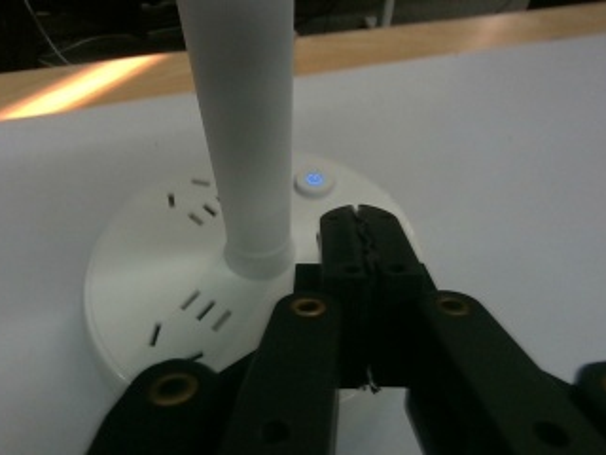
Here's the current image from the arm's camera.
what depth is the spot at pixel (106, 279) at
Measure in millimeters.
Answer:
It's 134 mm away.
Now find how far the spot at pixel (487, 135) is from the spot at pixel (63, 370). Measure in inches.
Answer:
About 9.4 in, straight-line.
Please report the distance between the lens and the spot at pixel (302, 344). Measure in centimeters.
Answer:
Depth: 6.3 cm.
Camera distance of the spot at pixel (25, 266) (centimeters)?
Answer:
I'd estimate 17.5 cm.
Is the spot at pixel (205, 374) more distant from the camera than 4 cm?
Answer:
Yes.
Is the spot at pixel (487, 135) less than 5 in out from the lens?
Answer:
No.
